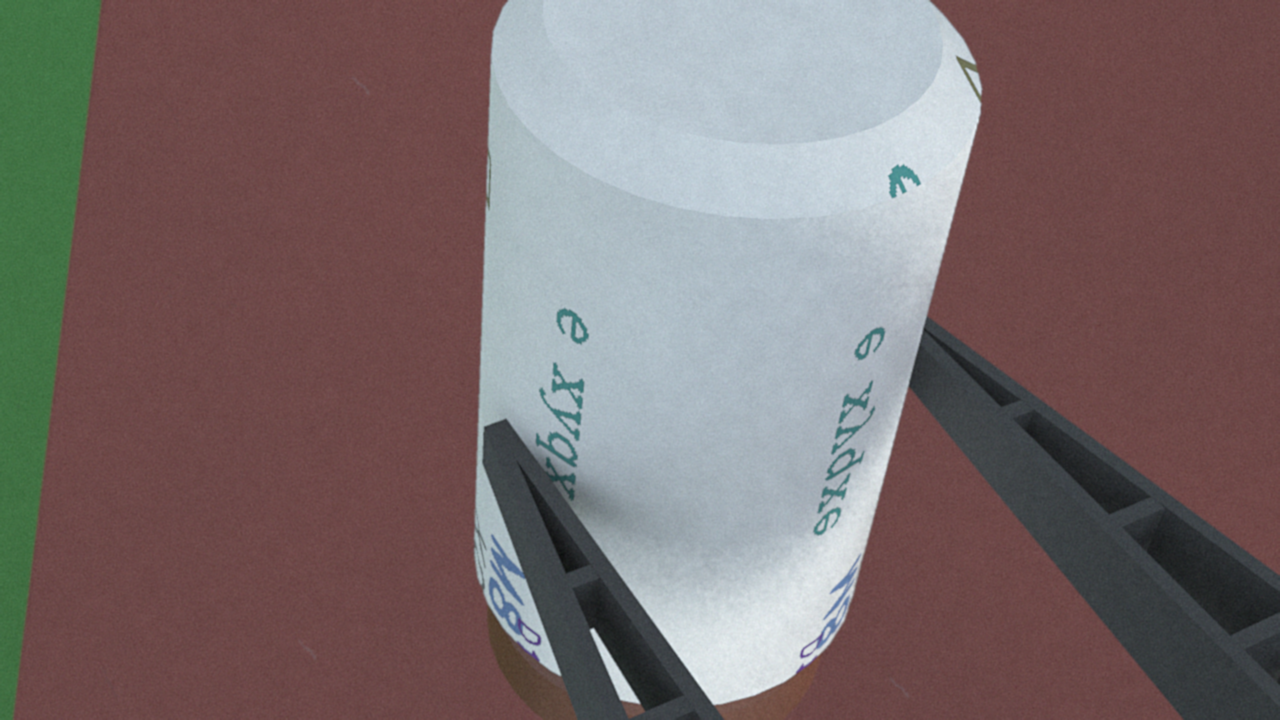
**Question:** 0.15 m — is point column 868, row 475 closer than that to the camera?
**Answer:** no

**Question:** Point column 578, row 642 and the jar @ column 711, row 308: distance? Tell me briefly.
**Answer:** Around 0.044 m.

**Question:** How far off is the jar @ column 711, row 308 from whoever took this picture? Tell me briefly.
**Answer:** 0.220 m.

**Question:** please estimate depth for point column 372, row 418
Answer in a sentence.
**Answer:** Its depth is about 0.560 m.

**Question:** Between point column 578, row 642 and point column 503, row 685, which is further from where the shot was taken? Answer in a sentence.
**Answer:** That would be point column 503, row 685.

